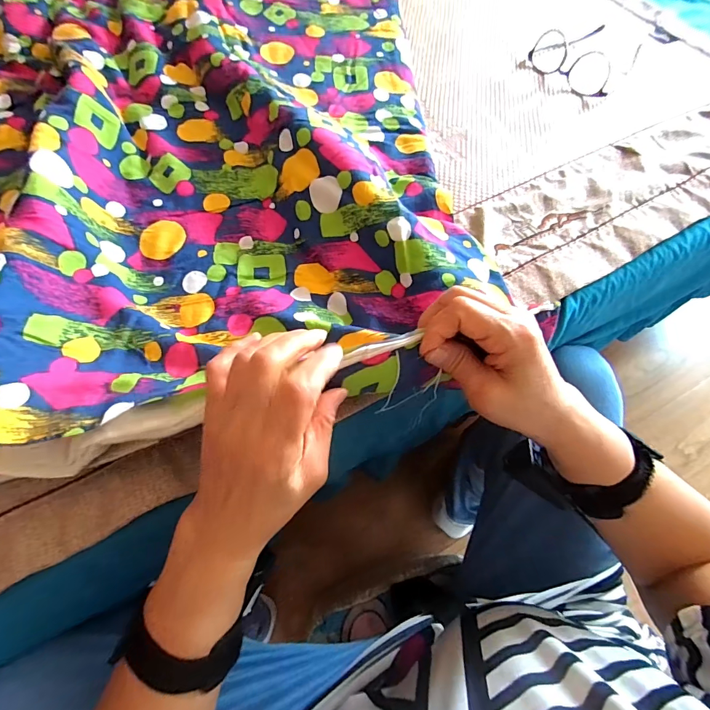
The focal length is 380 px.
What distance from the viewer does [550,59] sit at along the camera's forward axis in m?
0.565

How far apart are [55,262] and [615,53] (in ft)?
2.615

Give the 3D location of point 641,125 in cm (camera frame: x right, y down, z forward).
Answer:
(38.6, -31.0, 51.8)

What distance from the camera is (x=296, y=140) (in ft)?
1.296

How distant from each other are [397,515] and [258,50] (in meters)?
0.848

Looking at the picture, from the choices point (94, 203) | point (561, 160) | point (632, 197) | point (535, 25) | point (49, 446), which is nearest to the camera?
point (49, 446)

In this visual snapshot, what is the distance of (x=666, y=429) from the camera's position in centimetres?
96.5

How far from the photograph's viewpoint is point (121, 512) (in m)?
0.268

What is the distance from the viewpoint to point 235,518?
0.705ft

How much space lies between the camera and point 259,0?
0.576m

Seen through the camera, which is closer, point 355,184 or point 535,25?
point 355,184

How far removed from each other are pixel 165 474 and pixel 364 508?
62.9 centimetres

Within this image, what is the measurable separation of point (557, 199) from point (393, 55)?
1.014ft

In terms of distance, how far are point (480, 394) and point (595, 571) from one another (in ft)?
0.976

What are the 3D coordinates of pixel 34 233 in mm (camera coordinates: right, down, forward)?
(-262, -99, 315)

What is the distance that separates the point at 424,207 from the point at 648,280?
0.260 m

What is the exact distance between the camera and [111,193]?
1.314 feet

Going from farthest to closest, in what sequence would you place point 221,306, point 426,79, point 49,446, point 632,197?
point 426,79 > point 632,197 > point 221,306 > point 49,446

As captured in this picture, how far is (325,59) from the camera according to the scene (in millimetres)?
517

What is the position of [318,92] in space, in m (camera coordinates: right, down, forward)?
(-0.047, -0.336, 0.492)

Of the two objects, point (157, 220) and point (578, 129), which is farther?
point (578, 129)

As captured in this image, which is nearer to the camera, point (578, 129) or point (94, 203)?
point (94, 203)

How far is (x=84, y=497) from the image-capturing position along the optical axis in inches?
10.82
